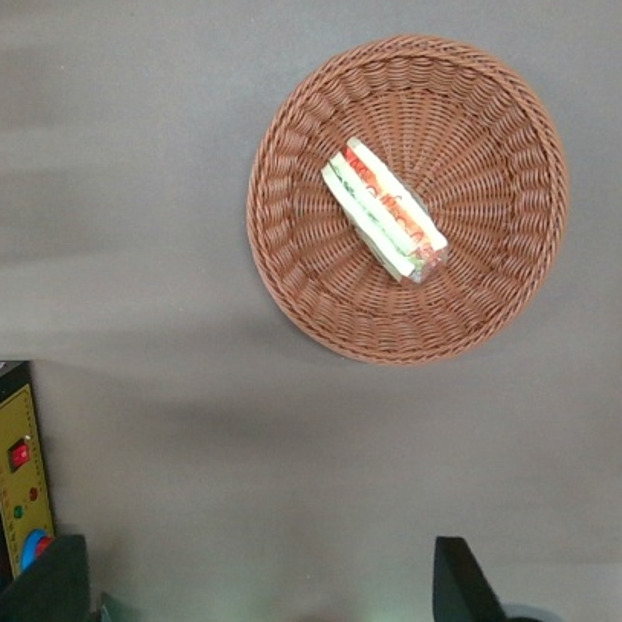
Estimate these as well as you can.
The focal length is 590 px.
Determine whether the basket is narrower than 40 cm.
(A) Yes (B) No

A

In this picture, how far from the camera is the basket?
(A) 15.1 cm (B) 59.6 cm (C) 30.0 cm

B

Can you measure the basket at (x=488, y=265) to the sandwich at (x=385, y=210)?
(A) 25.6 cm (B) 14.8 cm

B

